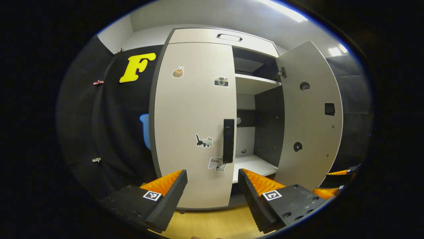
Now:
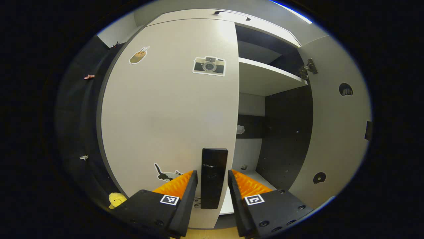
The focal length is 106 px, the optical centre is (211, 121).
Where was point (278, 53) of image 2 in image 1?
[261, 63]
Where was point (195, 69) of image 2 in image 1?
[214, 84]
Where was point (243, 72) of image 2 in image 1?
[238, 82]
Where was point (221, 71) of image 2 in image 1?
[227, 85]
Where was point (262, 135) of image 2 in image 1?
[254, 124]
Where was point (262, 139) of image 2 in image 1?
[255, 127]
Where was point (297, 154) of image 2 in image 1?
[280, 132]
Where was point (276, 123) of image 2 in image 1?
[263, 114]
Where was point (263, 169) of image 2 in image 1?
[258, 150]
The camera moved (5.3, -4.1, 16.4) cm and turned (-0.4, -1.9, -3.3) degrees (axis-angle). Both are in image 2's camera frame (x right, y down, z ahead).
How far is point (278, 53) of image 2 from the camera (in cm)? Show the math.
In image 1: (261, 63)
Lens distortion: too large to triangulate
Estimated depth: about 26.8 cm
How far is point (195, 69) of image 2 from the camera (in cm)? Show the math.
In image 1: (214, 84)
Lens distortion: too large to triangulate
Estimated depth: about 14.1 cm
